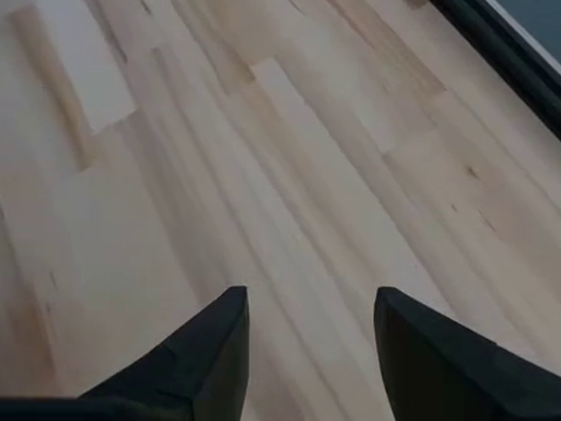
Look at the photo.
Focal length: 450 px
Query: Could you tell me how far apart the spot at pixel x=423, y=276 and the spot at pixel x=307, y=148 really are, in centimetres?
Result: 12.5 centimetres.
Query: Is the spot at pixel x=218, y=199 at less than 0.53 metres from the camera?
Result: Yep.
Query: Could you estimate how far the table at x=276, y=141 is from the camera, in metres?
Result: 0.352 metres.
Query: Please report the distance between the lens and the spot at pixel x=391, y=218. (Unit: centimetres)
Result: 32.1 centimetres.
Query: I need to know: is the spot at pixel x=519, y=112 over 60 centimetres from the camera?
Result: Nope.
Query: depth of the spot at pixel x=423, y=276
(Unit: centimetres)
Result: 30.4 centimetres.
